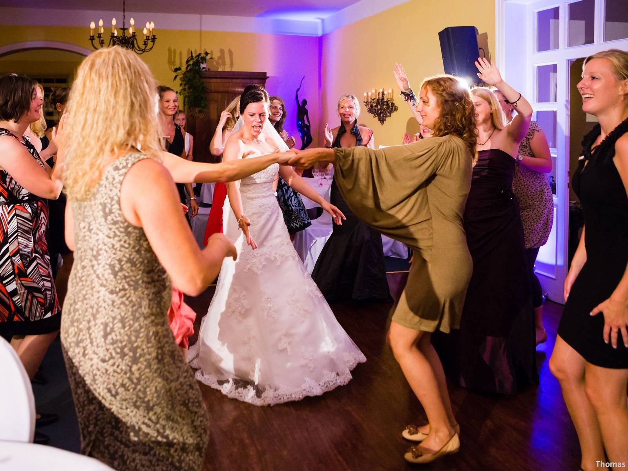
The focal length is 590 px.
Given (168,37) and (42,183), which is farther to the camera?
(168,37)

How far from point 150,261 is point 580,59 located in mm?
4999

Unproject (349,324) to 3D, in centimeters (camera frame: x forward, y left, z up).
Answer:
(425, -25, -64)

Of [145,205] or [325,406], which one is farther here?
[325,406]

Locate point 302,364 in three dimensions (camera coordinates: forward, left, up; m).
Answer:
(3.01, 0.06, -0.66)

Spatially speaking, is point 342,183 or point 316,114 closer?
point 342,183

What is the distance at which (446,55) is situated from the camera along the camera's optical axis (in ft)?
18.3

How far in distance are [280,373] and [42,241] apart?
1.29 metres

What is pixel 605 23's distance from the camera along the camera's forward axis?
14.3ft

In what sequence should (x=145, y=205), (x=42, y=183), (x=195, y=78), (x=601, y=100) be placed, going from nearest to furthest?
(x=145, y=205) → (x=601, y=100) → (x=42, y=183) → (x=195, y=78)

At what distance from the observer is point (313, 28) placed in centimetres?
995

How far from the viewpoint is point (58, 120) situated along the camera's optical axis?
417 centimetres

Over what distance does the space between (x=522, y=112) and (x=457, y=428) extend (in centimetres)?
177

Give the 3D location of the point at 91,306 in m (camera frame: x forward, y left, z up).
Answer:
(1.32, 0.50, -0.16)

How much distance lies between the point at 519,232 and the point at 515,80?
2.53 metres

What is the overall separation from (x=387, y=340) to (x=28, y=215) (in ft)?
5.30

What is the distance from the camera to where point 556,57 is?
4839 mm

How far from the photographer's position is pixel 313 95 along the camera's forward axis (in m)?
10.2

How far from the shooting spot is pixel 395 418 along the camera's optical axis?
279 cm

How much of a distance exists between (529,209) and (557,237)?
1.07m

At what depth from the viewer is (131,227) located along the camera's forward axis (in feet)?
4.25

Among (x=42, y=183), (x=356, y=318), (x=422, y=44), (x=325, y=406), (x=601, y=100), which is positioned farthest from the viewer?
(x=422, y=44)

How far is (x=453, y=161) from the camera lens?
7.31 feet
